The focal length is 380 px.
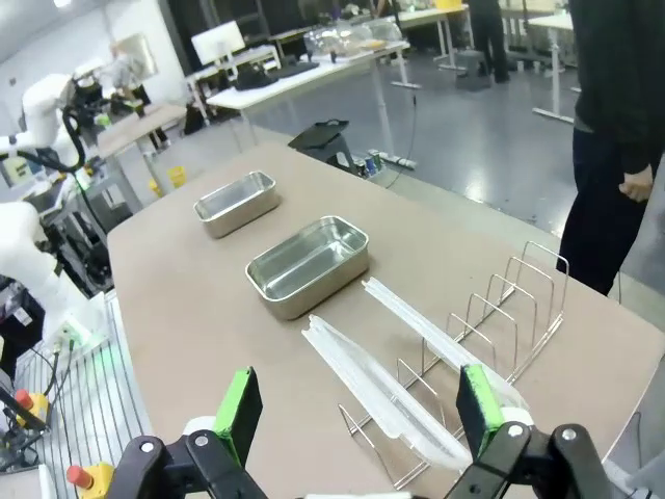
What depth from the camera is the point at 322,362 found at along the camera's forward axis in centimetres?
49.5

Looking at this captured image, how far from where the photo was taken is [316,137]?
83.64 inches

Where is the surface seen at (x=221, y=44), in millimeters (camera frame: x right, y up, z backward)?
(-1039, 2166, -3253)

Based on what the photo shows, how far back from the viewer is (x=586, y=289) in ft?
1.349

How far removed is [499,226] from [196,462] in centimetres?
202.1

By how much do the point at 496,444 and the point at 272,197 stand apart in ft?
2.608

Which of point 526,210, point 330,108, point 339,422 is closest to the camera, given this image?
point 339,422

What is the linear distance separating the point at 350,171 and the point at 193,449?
7.617ft

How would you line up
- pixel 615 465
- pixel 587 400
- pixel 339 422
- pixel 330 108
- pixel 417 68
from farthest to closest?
pixel 417 68
pixel 330 108
pixel 615 465
pixel 339 422
pixel 587 400

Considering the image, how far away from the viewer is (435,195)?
2.224m

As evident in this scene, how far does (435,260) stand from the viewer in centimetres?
55.8

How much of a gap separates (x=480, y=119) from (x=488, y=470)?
3.227 metres

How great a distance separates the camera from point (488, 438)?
9.2 centimetres

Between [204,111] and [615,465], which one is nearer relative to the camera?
[615,465]

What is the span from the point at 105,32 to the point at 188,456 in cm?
624.3

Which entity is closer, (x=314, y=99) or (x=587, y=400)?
(x=587, y=400)

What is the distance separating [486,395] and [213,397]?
48.2 cm

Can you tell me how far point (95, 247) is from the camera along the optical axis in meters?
2.309

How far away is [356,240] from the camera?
24.13 inches

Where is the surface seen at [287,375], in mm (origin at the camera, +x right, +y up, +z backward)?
(-53, -155, -498)

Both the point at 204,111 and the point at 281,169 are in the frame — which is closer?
the point at 281,169

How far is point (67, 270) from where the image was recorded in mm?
2090

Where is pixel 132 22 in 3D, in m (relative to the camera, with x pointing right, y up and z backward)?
(-2.901, 3.584, -4.338)
